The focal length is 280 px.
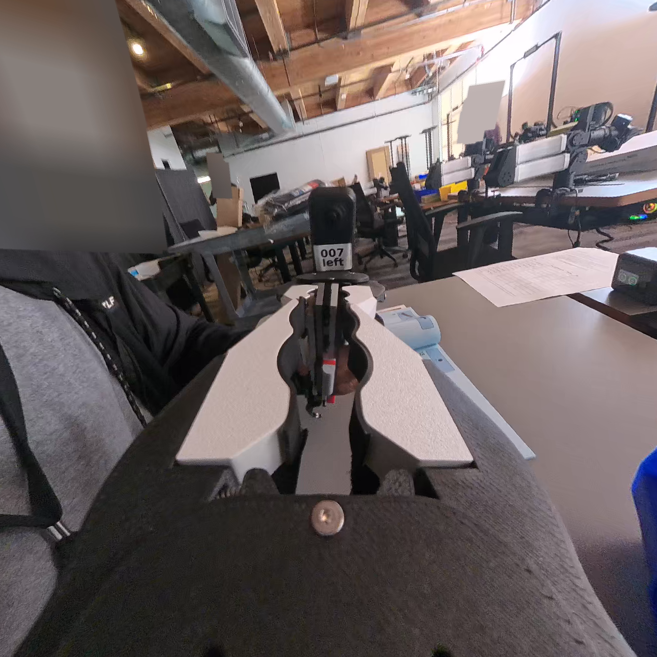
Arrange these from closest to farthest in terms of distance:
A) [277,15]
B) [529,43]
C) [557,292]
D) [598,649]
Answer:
1. [598,649]
2. [557,292]
3. [277,15]
4. [529,43]

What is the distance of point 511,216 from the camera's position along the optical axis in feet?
3.616

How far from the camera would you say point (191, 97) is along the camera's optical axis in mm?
4534

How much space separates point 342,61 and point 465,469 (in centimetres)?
632.2

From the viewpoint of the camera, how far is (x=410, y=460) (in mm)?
65

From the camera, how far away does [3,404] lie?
7.09 inches

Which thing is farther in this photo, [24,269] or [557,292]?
[557,292]

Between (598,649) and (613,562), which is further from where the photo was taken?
(613,562)

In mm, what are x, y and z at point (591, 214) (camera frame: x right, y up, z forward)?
(958, 417, 1004)

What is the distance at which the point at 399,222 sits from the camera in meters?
3.516

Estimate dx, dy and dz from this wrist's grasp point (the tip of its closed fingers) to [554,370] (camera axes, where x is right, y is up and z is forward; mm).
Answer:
(265, -63, 169)

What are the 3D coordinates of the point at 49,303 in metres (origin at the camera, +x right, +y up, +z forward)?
(-0.253, 0.023, 0.250)

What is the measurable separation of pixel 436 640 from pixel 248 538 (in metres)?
0.031

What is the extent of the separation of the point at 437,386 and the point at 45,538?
28.2cm

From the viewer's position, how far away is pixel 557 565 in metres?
0.049

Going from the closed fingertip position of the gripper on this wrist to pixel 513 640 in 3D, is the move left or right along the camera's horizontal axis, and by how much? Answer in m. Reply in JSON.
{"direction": "right", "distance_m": 0.027}

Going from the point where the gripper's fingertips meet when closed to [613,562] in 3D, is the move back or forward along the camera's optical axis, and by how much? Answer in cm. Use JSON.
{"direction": "forward", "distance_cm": 2.1}

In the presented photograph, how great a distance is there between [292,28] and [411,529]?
20.879 feet

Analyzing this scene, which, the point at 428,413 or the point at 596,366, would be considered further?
the point at 596,366

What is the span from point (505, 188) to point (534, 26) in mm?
5005

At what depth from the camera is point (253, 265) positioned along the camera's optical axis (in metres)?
2.952

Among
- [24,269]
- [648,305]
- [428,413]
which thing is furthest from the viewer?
[648,305]

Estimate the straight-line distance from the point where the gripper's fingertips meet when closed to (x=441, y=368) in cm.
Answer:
27.2

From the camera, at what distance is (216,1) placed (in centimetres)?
220.3

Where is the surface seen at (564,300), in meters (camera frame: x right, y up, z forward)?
(0.382, 0.046, 0.447)

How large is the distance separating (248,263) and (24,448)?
2.931 metres

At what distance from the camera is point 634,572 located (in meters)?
0.168
